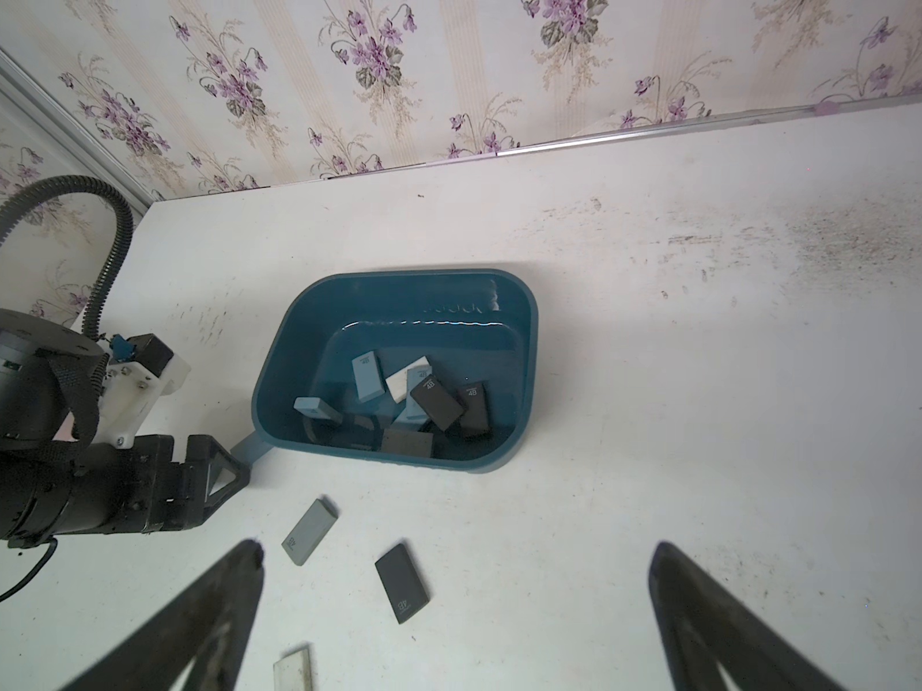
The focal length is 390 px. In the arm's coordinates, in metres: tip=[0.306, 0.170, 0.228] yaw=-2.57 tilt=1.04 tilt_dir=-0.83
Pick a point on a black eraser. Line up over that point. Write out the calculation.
Black eraser: at (407, 596)
Where the gripper would land: (532, 589)
Offset right in the picture: about -0.091 m
Offset up in the picture: about -0.005 m
Picture right, in the arm's axes = (cos(yaw), sin(yaw)) = (cos(-2.57), sin(-2.57)) = (-0.841, -0.541)
Picture up, in the arm's axes = (-sin(yaw), cos(yaw)) = (0.541, -0.841)
Move = offset right * picture right + offset up * picture up = -0.091 * (-0.841, -0.541) + (-0.005) * (0.541, -0.841) = (0.074, 0.053) m
New position = tip + move = (0.306, 0.170) + (0.074, 0.053) = (0.380, 0.223) m
Length of the move = sqrt(0.074^2 + 0.053^2) = 0.091 m
Lined up before the move (within 0.02 m)? 0.091 >= 0.02, so no
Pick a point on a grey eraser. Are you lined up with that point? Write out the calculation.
Grey eraser: at (319, 519)
Where the gripper would land: (532, 589)
Offset right in the picture: about -0.177 m
Offset up in the picture: about 0.047 m
Picture right, in the arm's axes = (cos(yaw), sin(yaw)) = (cos(-2.57), sin(-2.57)) = (-0.841, -0.541)
Picture up, in the arm's axes = (-sin(yaw), cos(yaw)) = (0.541, -0.841)
Move = offset right * picture right + offset up * picture up = -0.177 * (-0.841, -0.541) + 0.047 * (0.541, -0.841) = (0.174, 0.056) m
New position = tip + move = (0.306, 0.170) + (0.174, 0.056) = (0.480, 0.226) m
Length of the move = sqrt(0.174^2 + 0.056^2) = 0.183 m
Lined up (within 0.02 m)? 0.183 >= 0.02, so no
